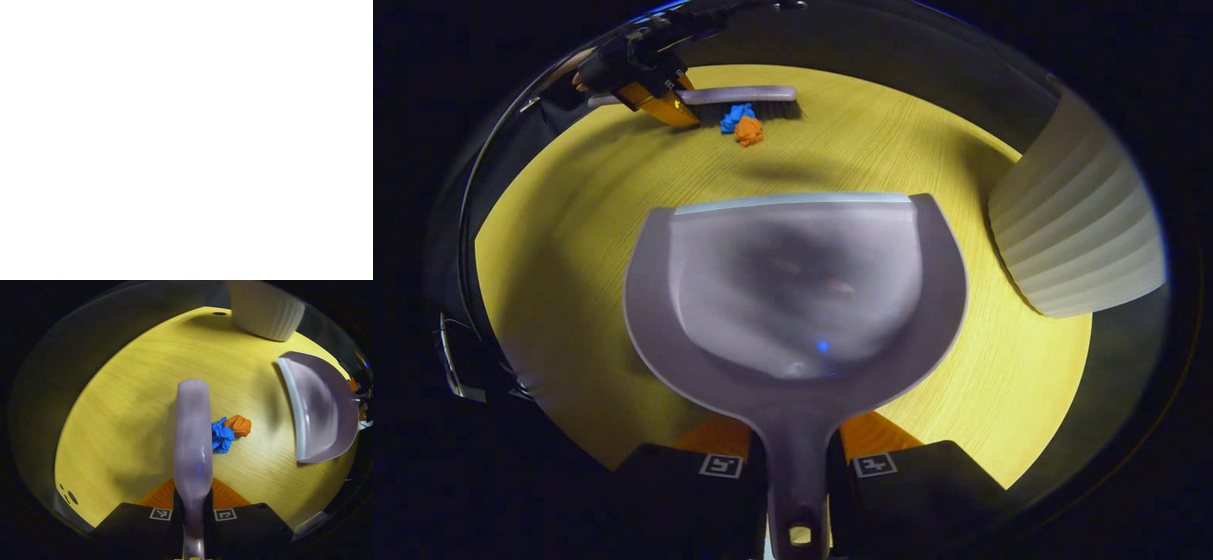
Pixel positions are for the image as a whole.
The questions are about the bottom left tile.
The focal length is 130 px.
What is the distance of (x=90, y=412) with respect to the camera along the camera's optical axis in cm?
20.0

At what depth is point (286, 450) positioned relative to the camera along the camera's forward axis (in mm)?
137

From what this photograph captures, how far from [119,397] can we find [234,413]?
0.19 metres

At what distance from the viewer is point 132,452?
165 mm

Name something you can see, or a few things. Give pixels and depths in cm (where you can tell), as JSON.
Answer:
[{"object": "white ribbed garbage bin", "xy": [266, 309]}, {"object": "lilac dustpan", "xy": [322, 406]}, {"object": "small lilac broom", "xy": [193, 436], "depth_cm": 11.0}, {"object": "yellow desktop", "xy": [129, 407], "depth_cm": 18.6}]

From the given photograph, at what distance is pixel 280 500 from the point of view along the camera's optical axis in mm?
114

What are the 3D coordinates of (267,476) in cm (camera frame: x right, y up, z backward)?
(11.5, -9.0, -13.2)

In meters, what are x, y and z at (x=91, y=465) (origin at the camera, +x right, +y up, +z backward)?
(-0.180, -0.095, -0.168)

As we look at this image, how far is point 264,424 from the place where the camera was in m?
0.15

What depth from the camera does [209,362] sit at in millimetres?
191

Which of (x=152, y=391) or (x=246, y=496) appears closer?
(x=246, y=496)

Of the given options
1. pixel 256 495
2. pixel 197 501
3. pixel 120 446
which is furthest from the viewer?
pixel 120 446

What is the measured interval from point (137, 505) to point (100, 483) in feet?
0.53

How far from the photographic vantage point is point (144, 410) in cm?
18.1

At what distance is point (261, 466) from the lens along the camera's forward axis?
13.8cm

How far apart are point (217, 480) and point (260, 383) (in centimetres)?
17.4

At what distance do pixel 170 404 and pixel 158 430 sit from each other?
0.04m

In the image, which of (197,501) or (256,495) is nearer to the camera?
(197,501)
